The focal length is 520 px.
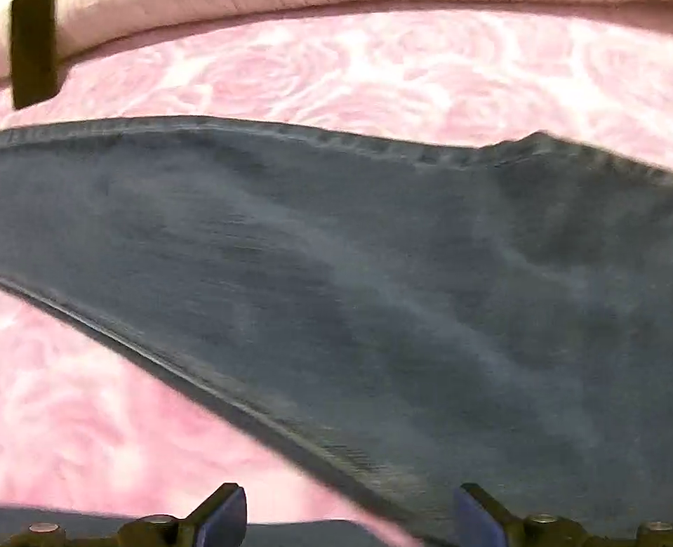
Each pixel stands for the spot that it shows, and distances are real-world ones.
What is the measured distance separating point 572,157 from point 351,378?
0.199 m

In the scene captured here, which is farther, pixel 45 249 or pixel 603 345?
pixel 45 249

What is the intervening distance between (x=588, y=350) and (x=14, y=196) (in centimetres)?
43.7

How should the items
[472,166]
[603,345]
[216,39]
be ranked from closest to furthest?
1. [603,345]
2. [472,166]
3. [216,39]

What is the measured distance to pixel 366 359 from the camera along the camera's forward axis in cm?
24.4

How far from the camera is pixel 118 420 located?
24.7 cm

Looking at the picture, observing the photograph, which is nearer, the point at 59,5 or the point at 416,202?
the point at 416,202

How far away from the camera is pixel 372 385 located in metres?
0.235

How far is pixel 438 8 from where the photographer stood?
456 mm

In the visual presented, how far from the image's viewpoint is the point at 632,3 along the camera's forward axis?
1.415 ft

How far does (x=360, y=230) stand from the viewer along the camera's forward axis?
0.291 meters

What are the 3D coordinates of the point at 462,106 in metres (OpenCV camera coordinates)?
(0.086, -0.120, 0.350)

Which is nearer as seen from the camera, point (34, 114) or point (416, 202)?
point (416, 202)

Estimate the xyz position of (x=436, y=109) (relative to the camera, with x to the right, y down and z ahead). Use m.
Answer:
(0.069, -0.116, 0.351)

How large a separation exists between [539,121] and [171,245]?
252 millimetres

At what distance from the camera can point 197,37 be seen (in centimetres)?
50.0

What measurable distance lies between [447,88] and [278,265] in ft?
0.630

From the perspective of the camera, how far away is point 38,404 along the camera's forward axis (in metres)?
0.262

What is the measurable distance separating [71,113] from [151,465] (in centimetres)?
38.6

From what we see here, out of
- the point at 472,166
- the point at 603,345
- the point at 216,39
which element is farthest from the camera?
the point at 216,39

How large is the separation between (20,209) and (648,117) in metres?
0.482

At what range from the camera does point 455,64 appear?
385mm

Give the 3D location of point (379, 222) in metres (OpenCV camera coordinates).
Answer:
(0.024, -0.029, 0.293)
